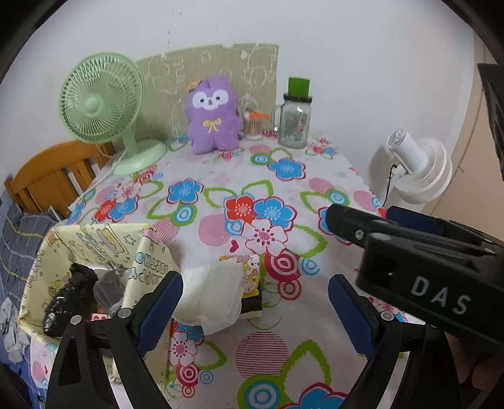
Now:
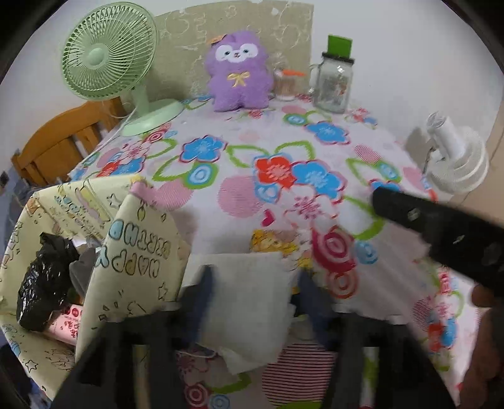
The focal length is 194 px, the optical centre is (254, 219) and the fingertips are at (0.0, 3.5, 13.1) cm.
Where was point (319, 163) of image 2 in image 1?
[276, 199]
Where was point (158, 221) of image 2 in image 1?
[160, 252]
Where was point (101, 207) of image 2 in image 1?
[118, 243]
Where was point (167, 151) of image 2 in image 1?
[156, 193]
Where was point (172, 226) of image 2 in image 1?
[168, 254]
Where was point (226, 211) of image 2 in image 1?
[204, 242]
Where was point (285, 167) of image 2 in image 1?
[248, 205]
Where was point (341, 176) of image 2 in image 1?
[293, 208]
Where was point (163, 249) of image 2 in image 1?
[164, 269]
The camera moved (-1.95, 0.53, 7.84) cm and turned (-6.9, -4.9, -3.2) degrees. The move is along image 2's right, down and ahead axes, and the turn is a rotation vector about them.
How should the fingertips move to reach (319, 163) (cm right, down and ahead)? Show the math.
Same point in image 1: (276, 199)
Lens distortion: too large to triangulate
Depth ≈ 25.2 cm
Right of the camera ≈ 9.1 cm
Down from the camera ≈ -7.9 cm
From the fingertips = (right, down, depth) - fingertips = (9.1, -7.9, 25.2) - (0.0, 3.5, 13.1) = (9.1, -11.4, 12.1) cm
Would the fingertips close on that exact spot? no
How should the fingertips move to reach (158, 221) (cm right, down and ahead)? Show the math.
Same point in image 1: (160, 252)
Lens distortion: too large to triangulate
Depth ≈ 11.8 cm
Right of the camera ≈ -6.3 cm
Down from the camera ≈ 0.1 cm
From the fingertips = (right, down, depth) - fingertips = (-6.3, 0.1, 11.8) - (0.0, 3.5, 13.1) = (-6.3, -3.4, -1.3) cm
Would the fingertips close on that exact spot? no
